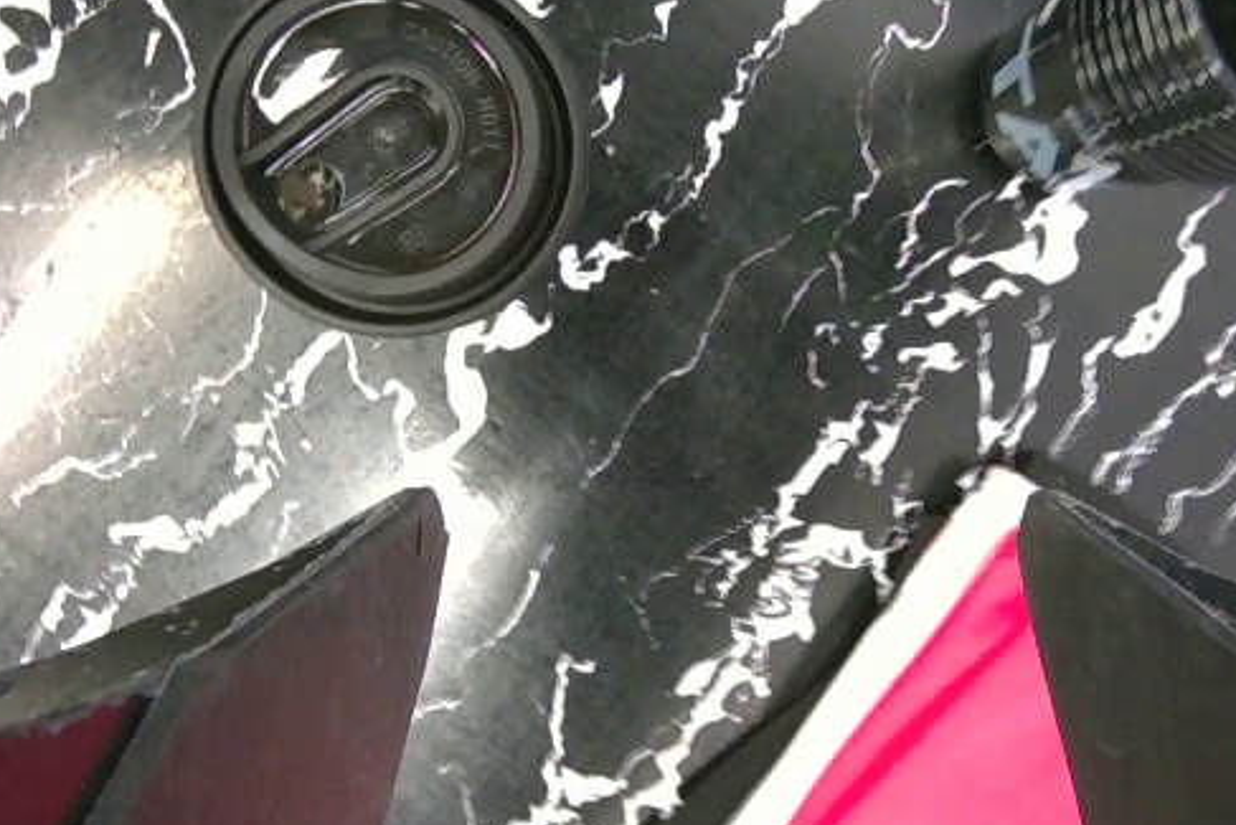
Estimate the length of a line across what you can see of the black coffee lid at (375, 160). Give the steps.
Real size ≈ 8.7 cm
Opposite edges: (268, 286), (511, 3)
Size in the image = √((511 - 268)² + (286 - 3)²) = 373 px
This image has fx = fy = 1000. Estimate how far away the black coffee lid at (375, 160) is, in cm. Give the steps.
Distance = focal length × real size / size in the image = 1000 × 8.7 / 373 = 23.3 cm
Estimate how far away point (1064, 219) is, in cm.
37.4
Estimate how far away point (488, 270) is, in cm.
22.9
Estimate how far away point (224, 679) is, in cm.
8.6
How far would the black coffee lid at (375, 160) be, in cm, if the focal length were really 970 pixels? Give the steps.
Distance = focal length × real size / size in the image = 970 × 8.7 / 373 = 22.6 cm
